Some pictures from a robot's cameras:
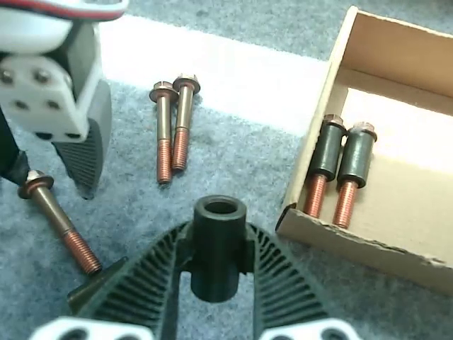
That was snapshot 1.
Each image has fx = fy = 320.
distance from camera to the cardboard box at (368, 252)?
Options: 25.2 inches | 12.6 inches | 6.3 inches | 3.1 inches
6.3 inches
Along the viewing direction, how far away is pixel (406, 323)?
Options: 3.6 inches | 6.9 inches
6.9 inches
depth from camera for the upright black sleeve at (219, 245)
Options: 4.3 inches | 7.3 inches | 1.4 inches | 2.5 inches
4.3 inches
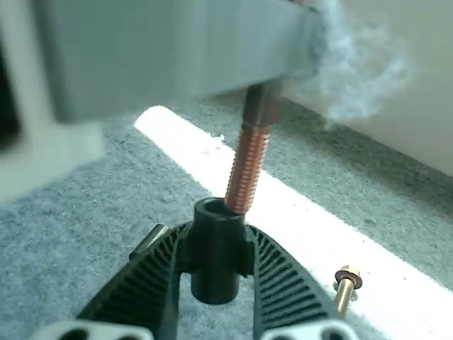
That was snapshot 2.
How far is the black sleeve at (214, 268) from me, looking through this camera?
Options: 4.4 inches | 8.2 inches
4.4 inches
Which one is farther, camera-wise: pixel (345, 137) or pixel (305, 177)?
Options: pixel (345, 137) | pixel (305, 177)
pixel (345, 137)
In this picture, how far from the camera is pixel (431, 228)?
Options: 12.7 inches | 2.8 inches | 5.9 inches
12.7 inches
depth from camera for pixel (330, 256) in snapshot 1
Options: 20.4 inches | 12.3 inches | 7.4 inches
7.4 inches
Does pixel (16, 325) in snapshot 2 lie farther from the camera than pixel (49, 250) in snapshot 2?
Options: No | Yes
No
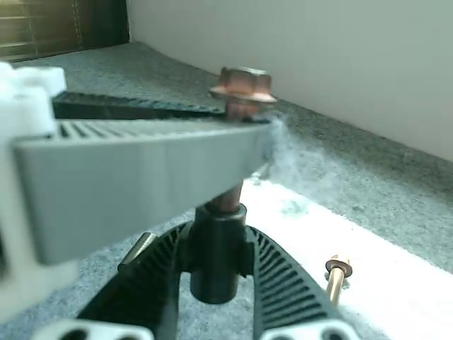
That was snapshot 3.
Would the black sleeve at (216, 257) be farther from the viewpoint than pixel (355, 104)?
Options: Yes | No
No
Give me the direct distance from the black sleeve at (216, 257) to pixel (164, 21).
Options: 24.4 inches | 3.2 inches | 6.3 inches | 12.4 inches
24.4 inches
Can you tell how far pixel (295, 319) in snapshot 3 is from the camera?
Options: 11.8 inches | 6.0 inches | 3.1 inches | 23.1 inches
3.1 inches
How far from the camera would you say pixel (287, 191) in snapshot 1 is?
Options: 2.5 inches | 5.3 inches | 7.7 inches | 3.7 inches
7.7 inches
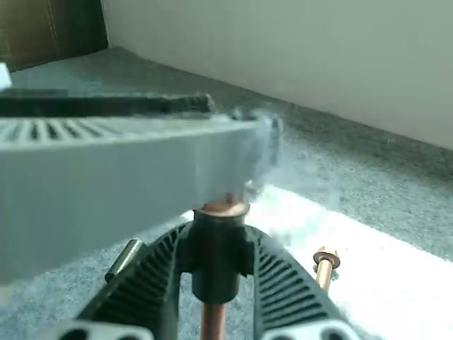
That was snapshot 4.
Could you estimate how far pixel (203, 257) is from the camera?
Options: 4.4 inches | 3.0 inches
4.4 inches
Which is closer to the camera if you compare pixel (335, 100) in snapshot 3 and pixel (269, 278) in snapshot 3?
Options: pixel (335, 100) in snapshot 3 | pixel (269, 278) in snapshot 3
pixel (269, 278) in snapshot 3
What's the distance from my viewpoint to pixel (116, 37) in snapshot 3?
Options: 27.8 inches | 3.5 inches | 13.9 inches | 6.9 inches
27.8 inches
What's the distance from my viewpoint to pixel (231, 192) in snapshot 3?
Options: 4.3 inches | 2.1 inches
4.3 inches
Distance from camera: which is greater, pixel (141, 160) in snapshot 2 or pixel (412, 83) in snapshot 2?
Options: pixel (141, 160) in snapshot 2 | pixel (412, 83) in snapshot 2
pixel (412, 83) in snapshot 2
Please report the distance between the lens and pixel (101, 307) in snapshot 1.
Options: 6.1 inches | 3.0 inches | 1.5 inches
3.0 inches
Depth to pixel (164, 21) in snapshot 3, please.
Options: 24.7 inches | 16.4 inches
24.7 inches
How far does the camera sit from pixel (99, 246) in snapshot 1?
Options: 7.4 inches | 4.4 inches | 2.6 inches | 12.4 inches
7.4 inches
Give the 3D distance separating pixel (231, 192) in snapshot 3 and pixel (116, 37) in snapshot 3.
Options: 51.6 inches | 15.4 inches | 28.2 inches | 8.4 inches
28.2 inches
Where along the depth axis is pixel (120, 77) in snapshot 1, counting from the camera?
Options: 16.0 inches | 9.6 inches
9.6 inches
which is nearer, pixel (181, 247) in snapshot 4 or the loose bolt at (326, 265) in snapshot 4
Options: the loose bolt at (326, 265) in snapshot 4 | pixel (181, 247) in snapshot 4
pixel (181, 247) in snapshot 4
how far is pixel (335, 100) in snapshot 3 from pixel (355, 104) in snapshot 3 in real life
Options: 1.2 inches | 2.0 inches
1.2 inches
